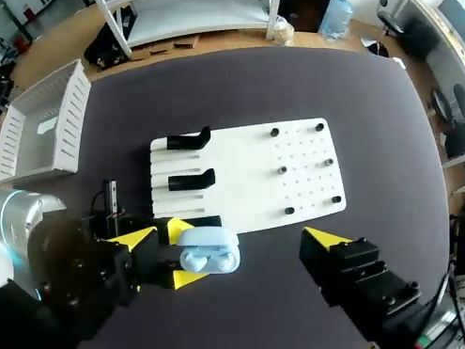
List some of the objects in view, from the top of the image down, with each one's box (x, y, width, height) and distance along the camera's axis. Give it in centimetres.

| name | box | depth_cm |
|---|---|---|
| white pegboard | [150, 119, 197, 114] | 29.1 |
| black plastic elbow part | [167, 126, 44, 25] | 27.9 |
| black plastic elbow part | [168, 168, 48, 23] | 26.6 |

